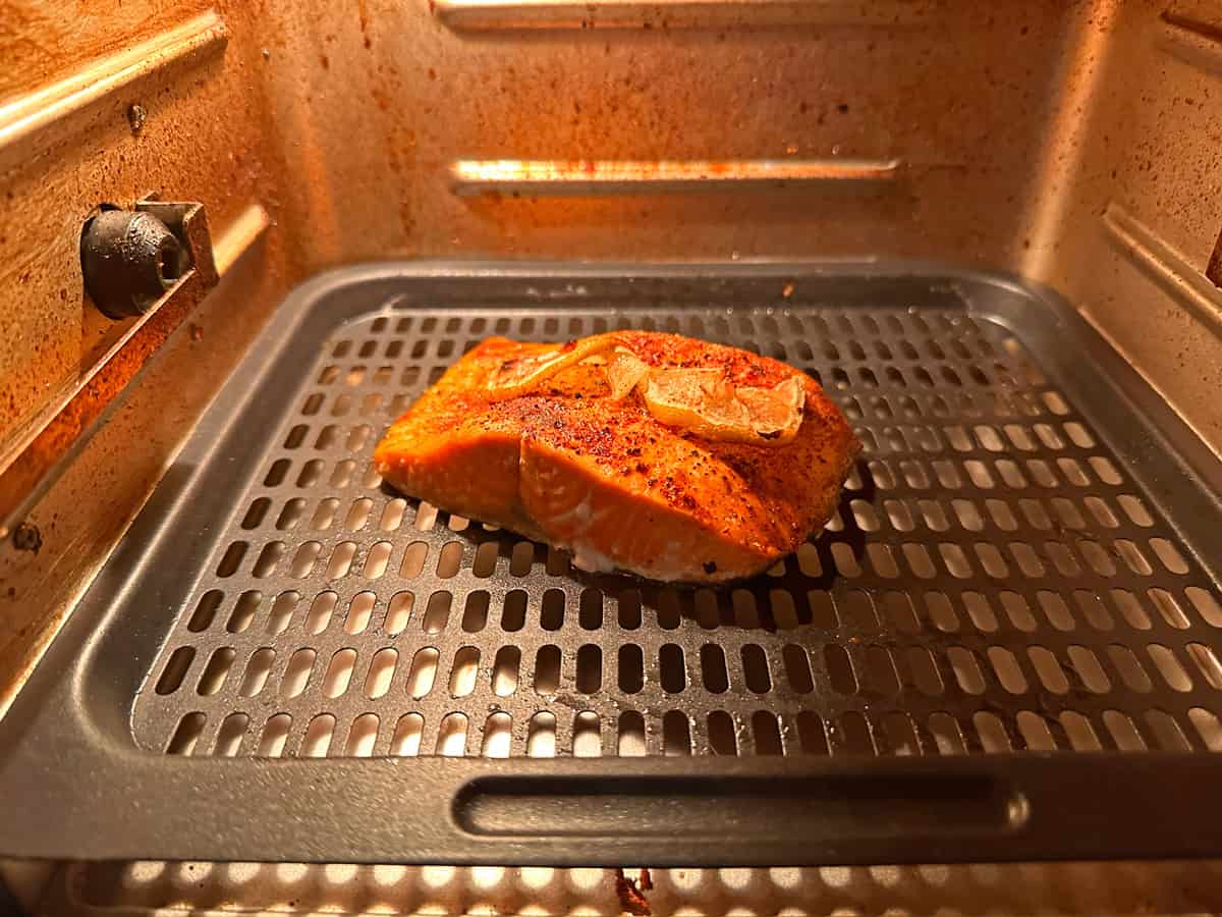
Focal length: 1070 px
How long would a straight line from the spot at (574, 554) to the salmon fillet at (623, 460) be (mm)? 28 millimetres
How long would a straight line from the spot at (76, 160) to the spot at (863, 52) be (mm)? 242 millimetres
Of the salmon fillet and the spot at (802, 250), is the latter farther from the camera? yes
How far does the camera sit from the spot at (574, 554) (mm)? 276 millimetres
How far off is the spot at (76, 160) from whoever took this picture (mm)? 258 millimetres
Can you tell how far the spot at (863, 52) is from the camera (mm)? 354 millimetres
